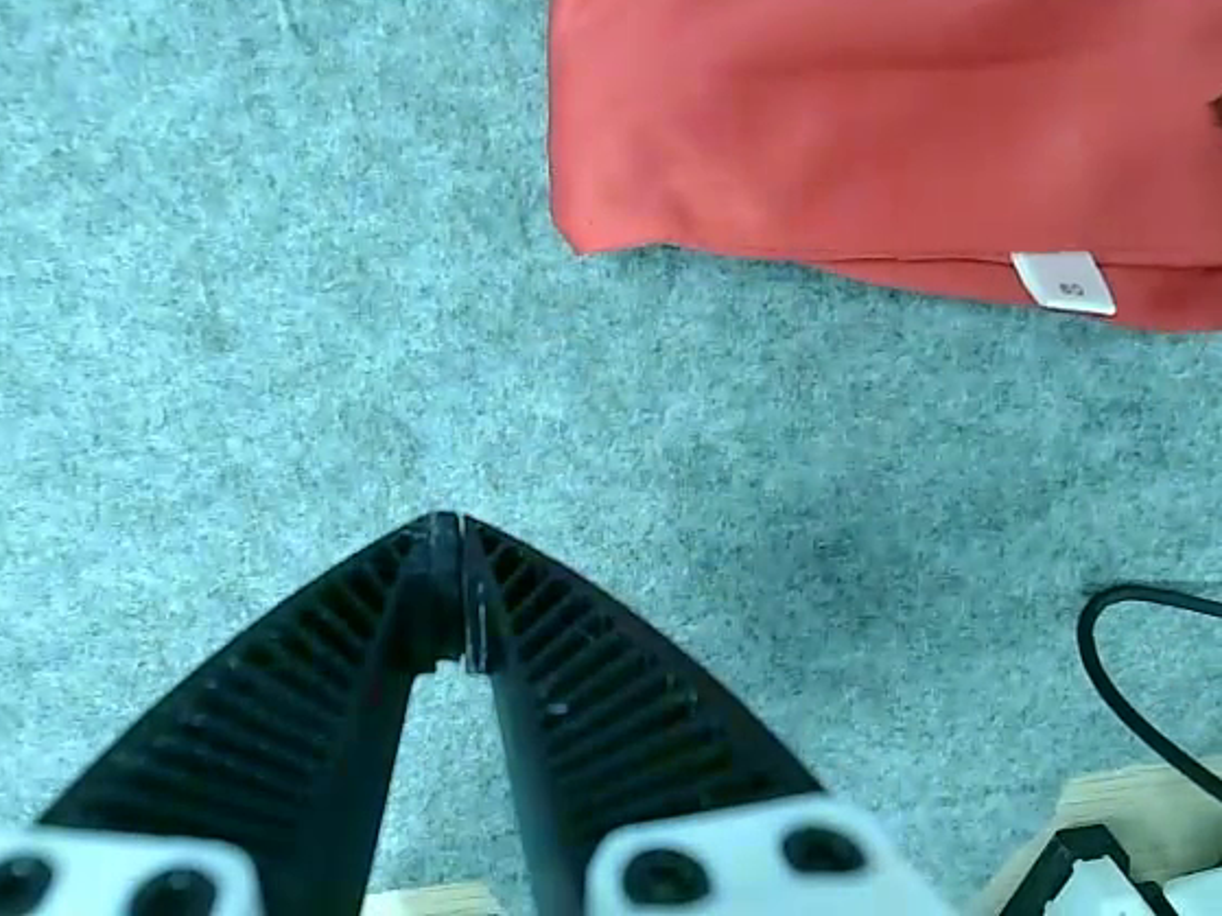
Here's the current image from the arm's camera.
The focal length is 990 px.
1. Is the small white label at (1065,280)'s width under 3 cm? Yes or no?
yes
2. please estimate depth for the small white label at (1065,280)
8.4 in
